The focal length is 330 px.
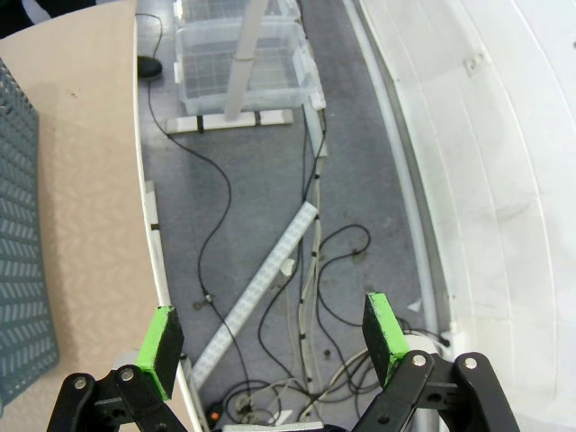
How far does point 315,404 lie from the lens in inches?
45.04

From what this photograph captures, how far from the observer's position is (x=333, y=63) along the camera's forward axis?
1.420 meters

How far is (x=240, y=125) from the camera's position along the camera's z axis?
1247 millimetres

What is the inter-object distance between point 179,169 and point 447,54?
111.3 centimetres

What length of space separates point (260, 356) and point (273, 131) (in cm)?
87.7

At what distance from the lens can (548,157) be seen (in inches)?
28.42

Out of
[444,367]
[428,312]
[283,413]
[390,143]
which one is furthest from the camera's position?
[390,143]

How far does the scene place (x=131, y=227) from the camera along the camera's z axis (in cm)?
28.4

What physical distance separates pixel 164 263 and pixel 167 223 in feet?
0.477

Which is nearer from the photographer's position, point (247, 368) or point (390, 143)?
point (247, 368)

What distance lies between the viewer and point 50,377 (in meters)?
0.239

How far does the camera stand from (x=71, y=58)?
291 mm

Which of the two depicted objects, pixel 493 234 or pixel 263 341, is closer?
pixel 493 234

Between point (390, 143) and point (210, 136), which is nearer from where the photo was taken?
point (210, 136)

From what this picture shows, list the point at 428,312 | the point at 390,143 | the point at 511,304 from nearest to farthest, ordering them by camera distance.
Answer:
the point at 511,304 < the point at 428,312 < the point at 390,143

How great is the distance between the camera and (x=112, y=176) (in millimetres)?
286

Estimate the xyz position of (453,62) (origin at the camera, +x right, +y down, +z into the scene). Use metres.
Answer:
(0.612, -0.599, 1.004)

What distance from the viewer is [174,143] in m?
1.194

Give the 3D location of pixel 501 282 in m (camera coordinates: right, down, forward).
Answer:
(0.751, 0.203, 0.969)

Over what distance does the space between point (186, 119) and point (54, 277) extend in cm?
104.3

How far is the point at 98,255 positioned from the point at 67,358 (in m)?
0.110

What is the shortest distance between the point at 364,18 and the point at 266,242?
1.270 meters

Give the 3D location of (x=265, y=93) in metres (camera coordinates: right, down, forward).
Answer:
(-0.081, -0.485, 1.146)
